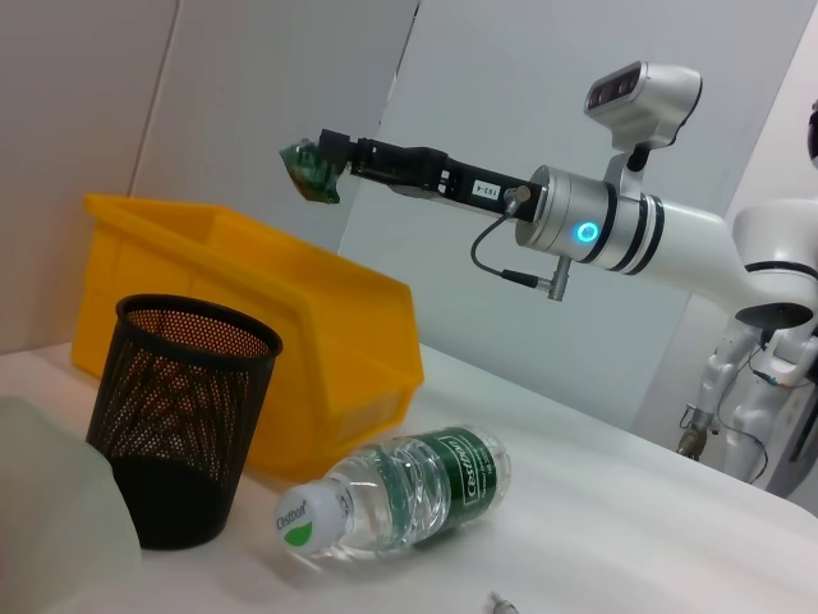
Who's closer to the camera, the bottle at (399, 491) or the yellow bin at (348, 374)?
the bottle
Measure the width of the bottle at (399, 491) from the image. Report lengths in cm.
around 5.6 centimeters
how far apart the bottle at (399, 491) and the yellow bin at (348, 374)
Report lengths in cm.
around 17.0 centimeters
